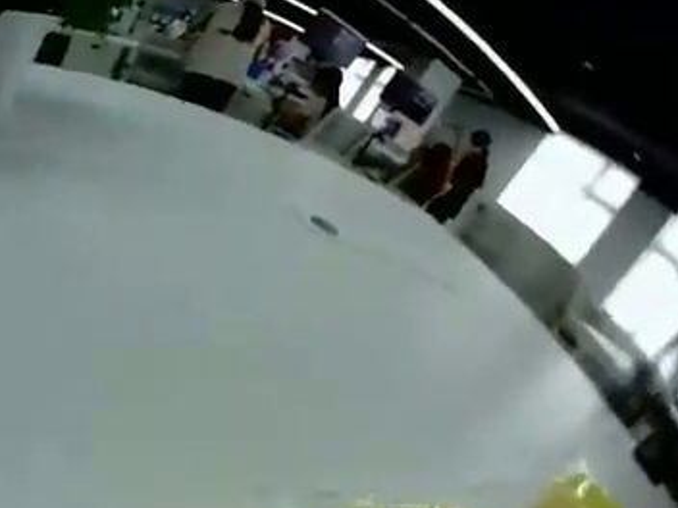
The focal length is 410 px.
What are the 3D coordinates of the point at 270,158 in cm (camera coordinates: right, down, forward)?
(-12.0, -17.6, 71.9)

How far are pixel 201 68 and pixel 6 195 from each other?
92.82 inches

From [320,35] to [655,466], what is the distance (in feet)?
10.724

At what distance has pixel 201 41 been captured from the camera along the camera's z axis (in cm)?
218.5

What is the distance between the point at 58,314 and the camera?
0.535ft

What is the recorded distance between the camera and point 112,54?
86.93 inches

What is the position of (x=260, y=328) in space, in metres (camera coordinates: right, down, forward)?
(-0.049, 0.046, 0.249)

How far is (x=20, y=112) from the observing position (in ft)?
1.162

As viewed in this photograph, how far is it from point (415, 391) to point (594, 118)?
4.786m

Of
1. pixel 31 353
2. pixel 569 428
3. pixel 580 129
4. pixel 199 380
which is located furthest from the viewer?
pixel 580 129

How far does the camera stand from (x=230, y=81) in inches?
91.05

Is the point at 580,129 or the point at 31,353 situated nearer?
the point at 31,353

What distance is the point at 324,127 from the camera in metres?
2.548

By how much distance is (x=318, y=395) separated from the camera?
0.222 meters

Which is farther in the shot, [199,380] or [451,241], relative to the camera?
[451,241]

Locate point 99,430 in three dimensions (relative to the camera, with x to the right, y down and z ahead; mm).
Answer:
(-93, 62, 126)

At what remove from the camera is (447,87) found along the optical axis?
586.0 cm

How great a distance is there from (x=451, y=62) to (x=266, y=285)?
630.6cm

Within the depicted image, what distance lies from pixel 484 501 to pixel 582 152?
18.559 feet

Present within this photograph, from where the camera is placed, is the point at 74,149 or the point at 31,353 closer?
the point at 31,353

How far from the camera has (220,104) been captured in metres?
2.416

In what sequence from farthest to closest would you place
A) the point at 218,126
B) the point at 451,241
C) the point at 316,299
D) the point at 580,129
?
the point at 580,129 > the point at 451,241 > the point at 218,126 > the point at 316,299

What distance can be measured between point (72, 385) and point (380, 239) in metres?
0.520
